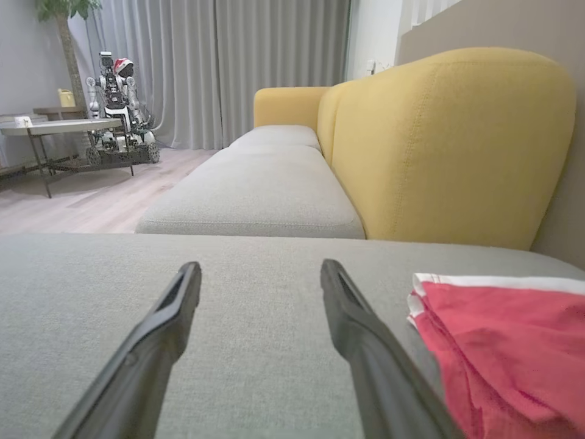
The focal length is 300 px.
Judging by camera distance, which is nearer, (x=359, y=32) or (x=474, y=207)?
(x=474, y=207)

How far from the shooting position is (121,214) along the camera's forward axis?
1641mm

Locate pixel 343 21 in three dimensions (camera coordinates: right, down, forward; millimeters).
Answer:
(539, -2149, 3489)

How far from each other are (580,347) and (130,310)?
37.9cm

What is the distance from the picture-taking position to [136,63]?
11.865 feet

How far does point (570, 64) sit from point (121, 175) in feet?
8.958

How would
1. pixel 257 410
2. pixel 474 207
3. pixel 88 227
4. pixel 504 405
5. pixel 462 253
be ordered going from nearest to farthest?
pixel 504 405 < pixel 257 410 < pixel 462 253 < pixel 474 207 < pixel 88 227

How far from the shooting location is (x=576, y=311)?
23.0 centimetres

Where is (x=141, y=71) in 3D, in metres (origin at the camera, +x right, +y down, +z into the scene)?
(-1.873, -1.835, 3.649)

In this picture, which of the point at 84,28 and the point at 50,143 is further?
the point at 84,28

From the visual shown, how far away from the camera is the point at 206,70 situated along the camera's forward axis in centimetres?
363.3

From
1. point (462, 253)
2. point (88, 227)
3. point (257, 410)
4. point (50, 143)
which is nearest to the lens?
point (257, 410)

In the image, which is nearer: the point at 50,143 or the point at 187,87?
the point at 50,143

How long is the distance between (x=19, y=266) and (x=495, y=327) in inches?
21.94

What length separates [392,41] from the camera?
182.2cm

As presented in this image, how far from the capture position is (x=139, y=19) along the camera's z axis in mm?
3464

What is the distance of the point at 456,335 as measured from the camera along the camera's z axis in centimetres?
20.6

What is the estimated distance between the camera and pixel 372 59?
231.9 centimetres

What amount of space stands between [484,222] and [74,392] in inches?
27.42

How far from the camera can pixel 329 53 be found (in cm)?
359.7

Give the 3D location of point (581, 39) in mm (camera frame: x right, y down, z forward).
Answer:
(523, -326, 597)

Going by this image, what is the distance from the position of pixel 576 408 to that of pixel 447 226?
19.39 inches

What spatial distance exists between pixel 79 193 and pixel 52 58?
196.0 centimetres
